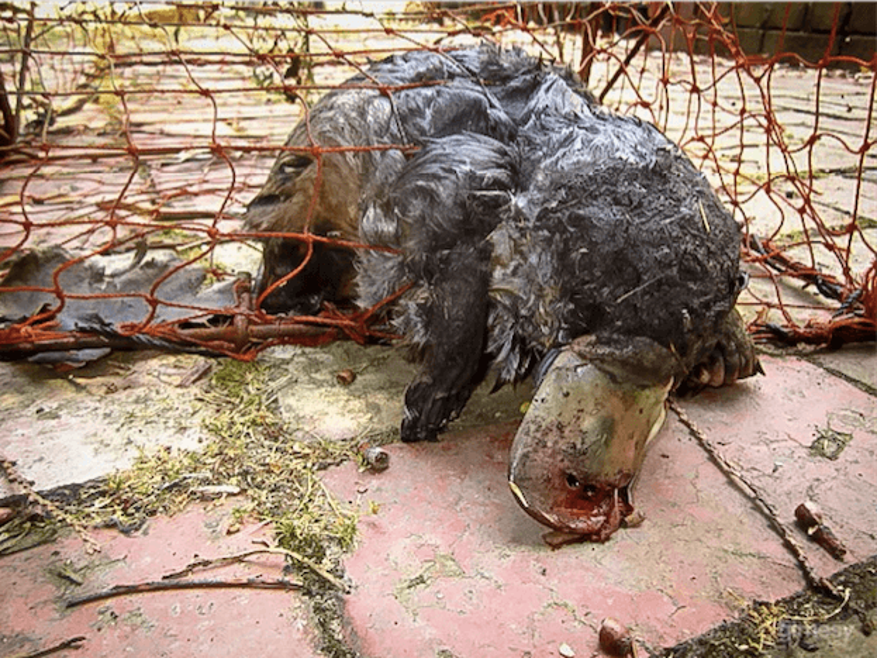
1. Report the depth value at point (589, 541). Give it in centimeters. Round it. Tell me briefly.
The depth of point (589, 541) is 30 cm.
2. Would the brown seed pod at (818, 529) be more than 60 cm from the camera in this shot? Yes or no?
no
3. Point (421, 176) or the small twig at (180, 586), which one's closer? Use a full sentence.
The small twig at (180, 586) and point (421, 176) differ in depth, and the closer of them is the small twig at (180, 586).
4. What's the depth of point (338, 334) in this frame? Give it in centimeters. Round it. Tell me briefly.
The distance from the camera to point (338, 334) is 41 cm.
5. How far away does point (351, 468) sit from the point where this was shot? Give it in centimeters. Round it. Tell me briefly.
The depth of point (351, 468) is 33 cm.
